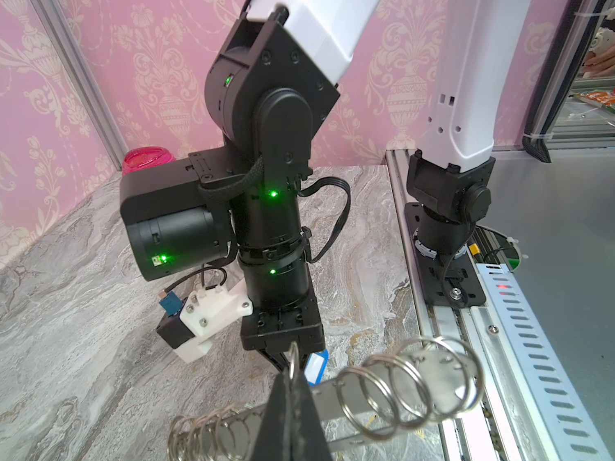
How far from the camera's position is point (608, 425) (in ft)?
0.867

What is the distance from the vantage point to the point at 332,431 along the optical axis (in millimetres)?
268

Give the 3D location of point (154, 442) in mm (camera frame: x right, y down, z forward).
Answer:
(-153, 198, 269)

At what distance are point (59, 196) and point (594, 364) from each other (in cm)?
93.3

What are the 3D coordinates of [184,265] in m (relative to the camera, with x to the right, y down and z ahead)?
(-0.084, 0.022, 0.183)

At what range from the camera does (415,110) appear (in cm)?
62.1

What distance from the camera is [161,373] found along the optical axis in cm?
31.8

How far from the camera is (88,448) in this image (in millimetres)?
267

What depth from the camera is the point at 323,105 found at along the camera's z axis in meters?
0.172

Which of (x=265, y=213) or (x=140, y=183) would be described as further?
(x=265, y=213)

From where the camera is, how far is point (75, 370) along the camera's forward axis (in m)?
0.327

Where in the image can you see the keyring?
[442,381]

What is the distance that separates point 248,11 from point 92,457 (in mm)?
393

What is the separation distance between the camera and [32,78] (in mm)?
539

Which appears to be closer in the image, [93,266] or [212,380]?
[212,380]

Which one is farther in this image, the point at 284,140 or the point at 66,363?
the point at 66,363
